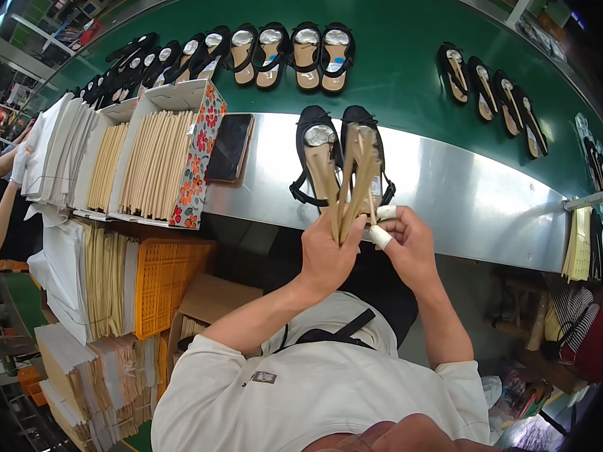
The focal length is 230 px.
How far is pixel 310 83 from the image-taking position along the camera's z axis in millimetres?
471

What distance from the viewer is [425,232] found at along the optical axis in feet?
0.979

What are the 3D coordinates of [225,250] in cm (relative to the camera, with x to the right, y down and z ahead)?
(-42.2, 13.8, 124.6)

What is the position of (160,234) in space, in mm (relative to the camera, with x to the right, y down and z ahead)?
(-543, 37, 780)

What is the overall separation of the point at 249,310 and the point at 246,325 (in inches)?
0.97

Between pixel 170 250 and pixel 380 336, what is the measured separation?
2.702 feet

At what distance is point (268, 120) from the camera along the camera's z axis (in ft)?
4.901

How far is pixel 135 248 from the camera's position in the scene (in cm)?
64.2

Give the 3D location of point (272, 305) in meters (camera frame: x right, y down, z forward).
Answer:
(-0.043, 0.121, 0.339)

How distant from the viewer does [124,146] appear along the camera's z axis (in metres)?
0.396

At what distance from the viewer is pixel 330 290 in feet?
1.040

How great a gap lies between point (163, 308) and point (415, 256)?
3.156 feet

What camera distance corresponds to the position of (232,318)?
13.86 inches

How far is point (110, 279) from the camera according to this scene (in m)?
0.537

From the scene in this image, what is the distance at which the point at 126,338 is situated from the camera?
0.646 metres

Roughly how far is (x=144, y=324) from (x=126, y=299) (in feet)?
0.519

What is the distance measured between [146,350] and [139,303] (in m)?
0.351

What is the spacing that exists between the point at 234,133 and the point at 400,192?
1.292 m
